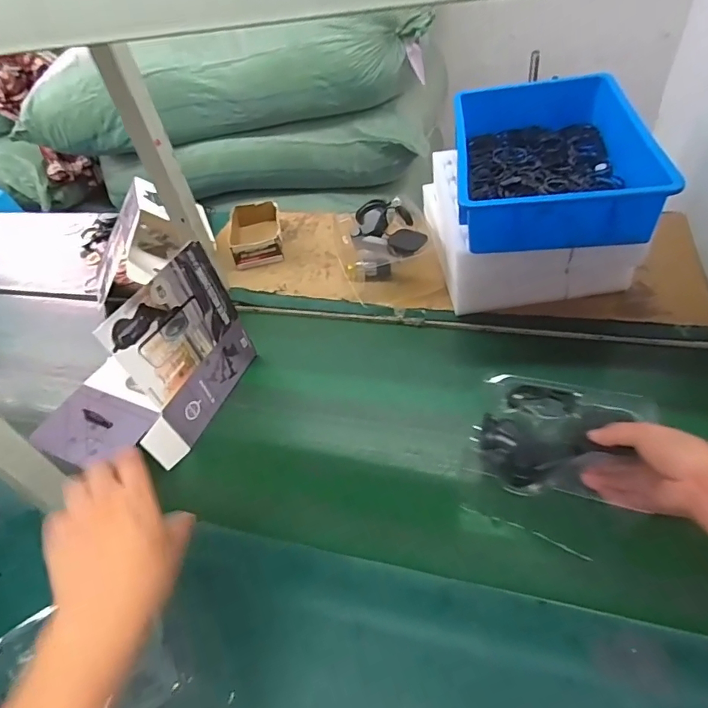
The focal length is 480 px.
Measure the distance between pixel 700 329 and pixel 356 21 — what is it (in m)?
1.219

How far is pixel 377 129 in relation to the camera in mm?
1622

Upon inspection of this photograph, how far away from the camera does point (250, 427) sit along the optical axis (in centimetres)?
73.5

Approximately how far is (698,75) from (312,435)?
0.963 metres

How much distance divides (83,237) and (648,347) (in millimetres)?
1274

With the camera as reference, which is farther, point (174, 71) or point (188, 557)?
point (174, 71)

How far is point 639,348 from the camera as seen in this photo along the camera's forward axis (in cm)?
74.4

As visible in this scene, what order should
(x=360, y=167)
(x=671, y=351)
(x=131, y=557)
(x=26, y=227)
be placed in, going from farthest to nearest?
(x=360, y=167) > (x=26, y=227) > (x=671, y=351) > (x=131, y=557)

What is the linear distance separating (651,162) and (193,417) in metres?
0.740

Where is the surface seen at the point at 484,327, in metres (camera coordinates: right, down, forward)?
(0.219, -0.045, 0.800)

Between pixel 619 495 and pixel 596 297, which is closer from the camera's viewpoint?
pixel 619 495

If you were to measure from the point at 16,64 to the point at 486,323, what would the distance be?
241.0 cm

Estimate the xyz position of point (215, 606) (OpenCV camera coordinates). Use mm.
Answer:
(-156, 283, 539)

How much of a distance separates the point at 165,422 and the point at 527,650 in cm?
50.9

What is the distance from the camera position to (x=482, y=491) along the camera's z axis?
0.582 meters

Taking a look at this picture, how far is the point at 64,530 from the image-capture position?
385 millimetres

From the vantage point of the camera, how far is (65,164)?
213.5 cm

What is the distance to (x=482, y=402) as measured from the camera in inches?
29.02

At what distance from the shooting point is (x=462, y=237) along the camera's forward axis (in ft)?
2.431

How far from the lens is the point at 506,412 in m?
0.599

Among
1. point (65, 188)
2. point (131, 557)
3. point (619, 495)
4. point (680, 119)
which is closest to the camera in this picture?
point (131, 557)

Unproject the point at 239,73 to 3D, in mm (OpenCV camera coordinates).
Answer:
(-374, -917, 1544)

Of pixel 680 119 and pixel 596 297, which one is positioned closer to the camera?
pixel 596 297
